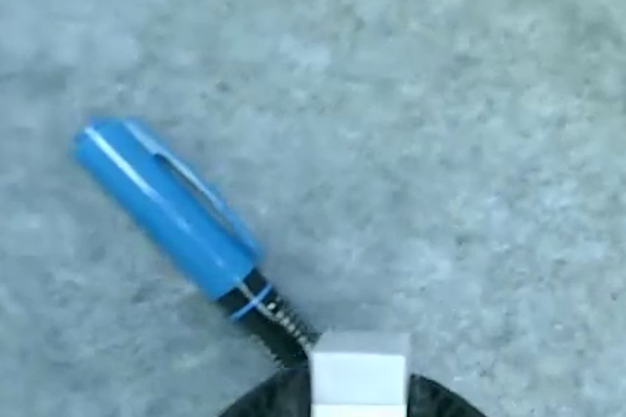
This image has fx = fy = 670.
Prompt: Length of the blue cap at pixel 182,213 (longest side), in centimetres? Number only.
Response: 4

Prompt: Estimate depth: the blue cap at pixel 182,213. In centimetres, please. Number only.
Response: 13

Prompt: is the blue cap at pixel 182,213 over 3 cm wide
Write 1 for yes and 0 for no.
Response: 0

